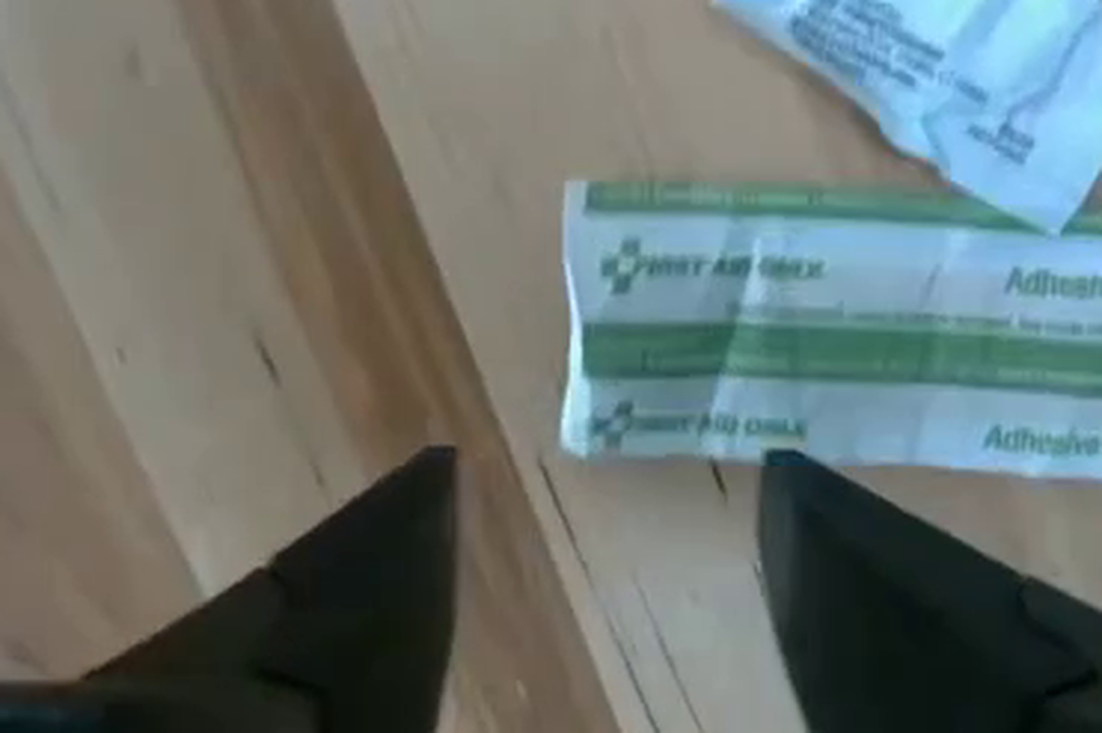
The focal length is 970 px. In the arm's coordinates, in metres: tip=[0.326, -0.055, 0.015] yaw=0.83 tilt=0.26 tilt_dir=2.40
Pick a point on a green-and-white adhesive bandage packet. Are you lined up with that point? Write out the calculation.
Green-and-white adhesive bandage packet: at (862, 324)
Going straight down, the gripper lands at: (607, 481)
Gap right in the image ≈ 0.031 m
Gap up in the image ≈ 0.021 m
Image right, in the arm's axes = (cos(yaw), sin(yaw)) = (cos(0.83), sin(0.83)) = (0.675, 0.738)
Image up, in the arm's axes = (-sin(yaw), cos(yaw)) = (-0.738, 0.675)
Move = gap right × image right + gap up × image up = 0.031 × (0.675, 0.738) + 0.021 × (-0.738, 0.675) = (0.005, 0.037) m
Target = tip + move = (0.326, -0.055) + (0.005, 0.037) = (0.331, -0.018) m
Distance to move = √(0.005² + 0.037²) = 0.037 m
Lined up (within 0.02 m)? 0.037 ≥ 0.02, so no
